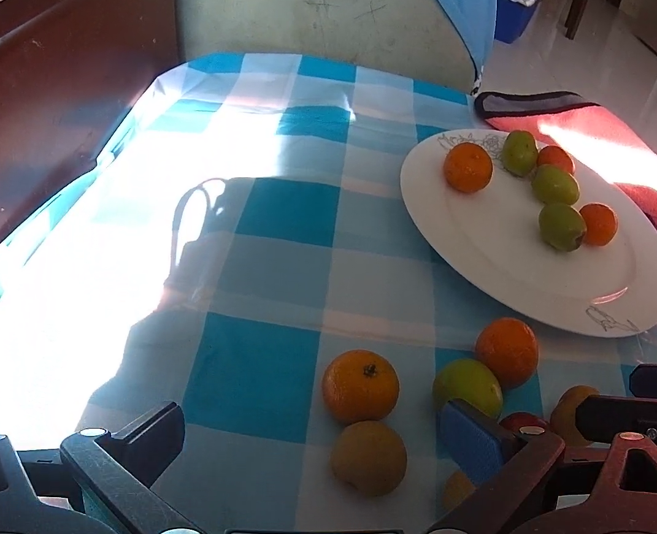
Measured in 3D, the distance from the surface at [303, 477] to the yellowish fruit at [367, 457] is 3.0 cm.
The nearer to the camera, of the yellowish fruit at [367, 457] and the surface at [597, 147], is the yellowish fruit at [367, 457].
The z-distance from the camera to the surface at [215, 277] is 23.3 cm.
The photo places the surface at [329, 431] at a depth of 18.3 cm.
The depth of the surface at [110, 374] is 18.9 cm.
